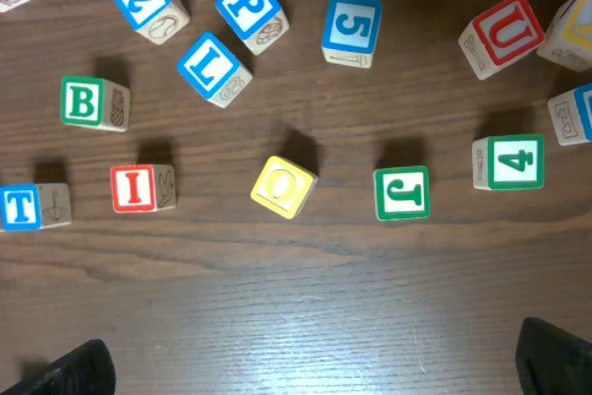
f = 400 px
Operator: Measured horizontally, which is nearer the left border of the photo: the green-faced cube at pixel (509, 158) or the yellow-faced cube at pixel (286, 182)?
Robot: the yellow-faced cube
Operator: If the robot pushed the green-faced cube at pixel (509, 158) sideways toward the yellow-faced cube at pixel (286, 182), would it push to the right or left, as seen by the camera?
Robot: left
